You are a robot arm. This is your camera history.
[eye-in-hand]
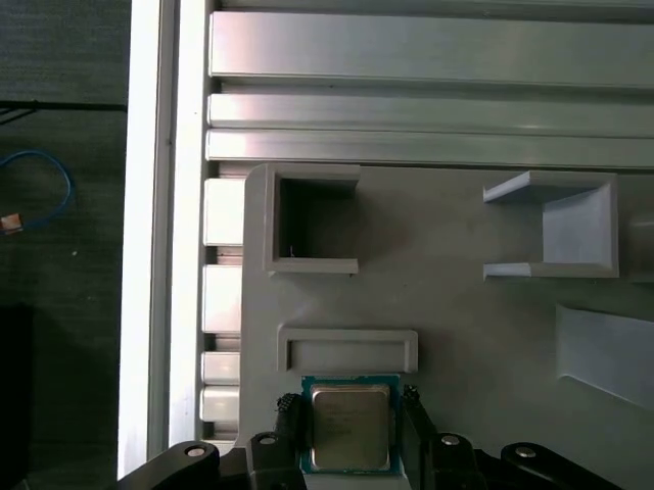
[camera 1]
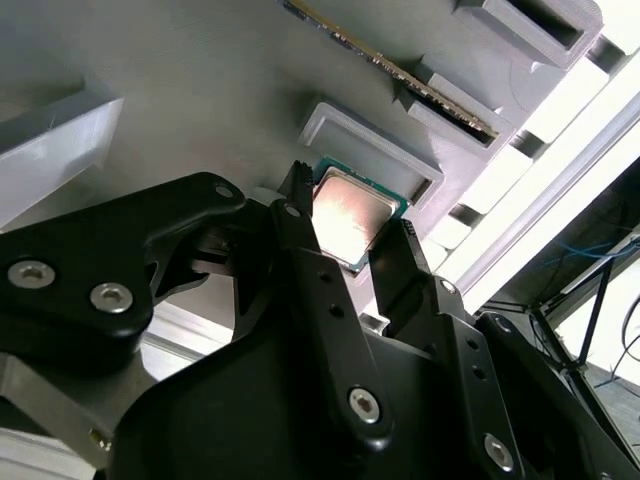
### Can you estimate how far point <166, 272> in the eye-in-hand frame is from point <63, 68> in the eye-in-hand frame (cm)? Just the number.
117.8

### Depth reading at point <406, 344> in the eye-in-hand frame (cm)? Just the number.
16.9

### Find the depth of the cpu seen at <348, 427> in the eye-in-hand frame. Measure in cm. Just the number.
15.0

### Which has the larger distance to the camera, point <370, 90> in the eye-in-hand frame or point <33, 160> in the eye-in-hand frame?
point <33, 160> in the eye-in-hand frame

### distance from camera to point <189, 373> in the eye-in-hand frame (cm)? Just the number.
18.5

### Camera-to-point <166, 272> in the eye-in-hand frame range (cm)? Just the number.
18.8

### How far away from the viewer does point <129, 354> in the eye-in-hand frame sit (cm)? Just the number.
18.5

